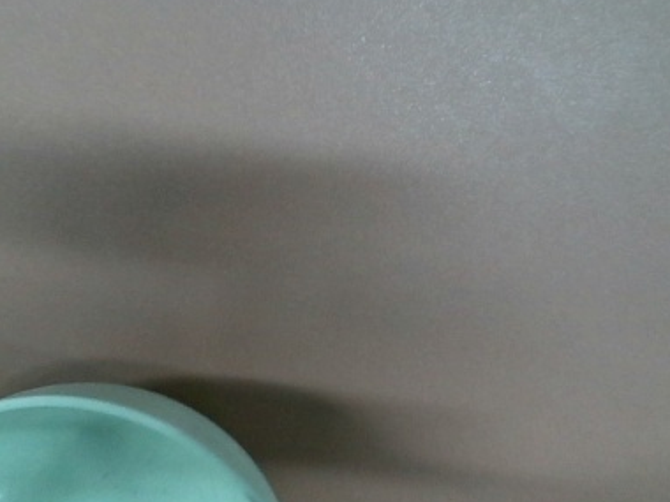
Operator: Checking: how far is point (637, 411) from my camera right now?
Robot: 8.9 inches
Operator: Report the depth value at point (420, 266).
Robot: 8.6 inches
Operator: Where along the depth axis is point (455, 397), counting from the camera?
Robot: 8.9 inches
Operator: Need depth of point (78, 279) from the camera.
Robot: 8.9 inches
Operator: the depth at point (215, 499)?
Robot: 8.9 inches
